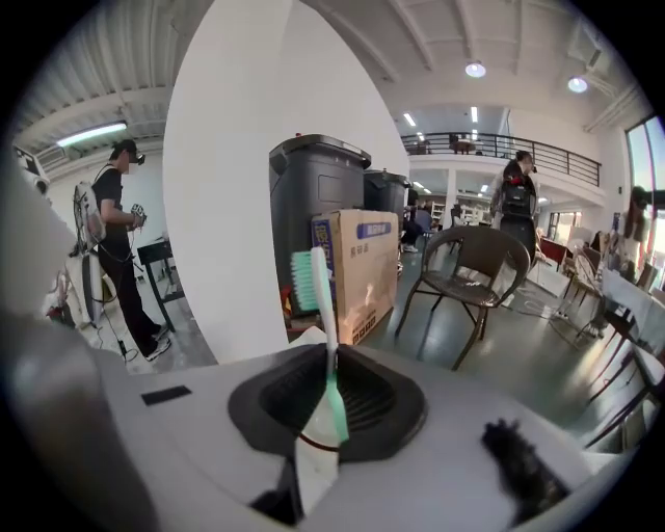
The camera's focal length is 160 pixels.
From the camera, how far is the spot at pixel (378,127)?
189.0 cm
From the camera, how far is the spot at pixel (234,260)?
34.0 cm
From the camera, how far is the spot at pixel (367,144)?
175.7 cm
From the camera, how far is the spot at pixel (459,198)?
410.7 cm
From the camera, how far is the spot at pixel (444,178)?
430.4 cm
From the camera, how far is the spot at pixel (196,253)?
27.2 cm
